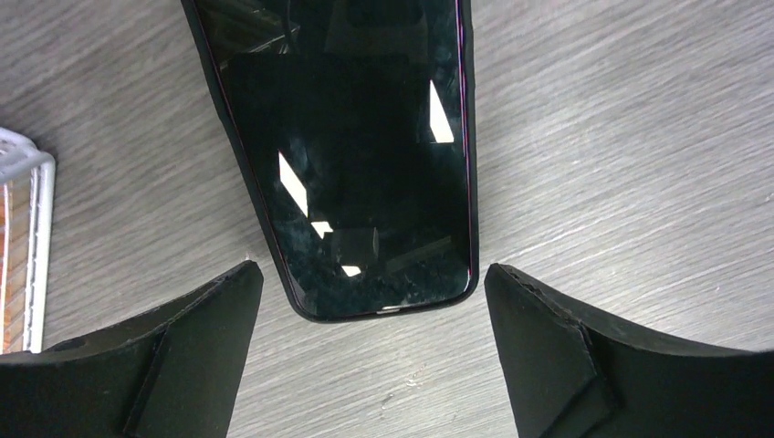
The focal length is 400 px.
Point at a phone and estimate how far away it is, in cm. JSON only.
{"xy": [339, 75], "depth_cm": 11.3}
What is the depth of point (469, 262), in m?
0.150
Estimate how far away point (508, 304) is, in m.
0.123
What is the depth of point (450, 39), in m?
0.110
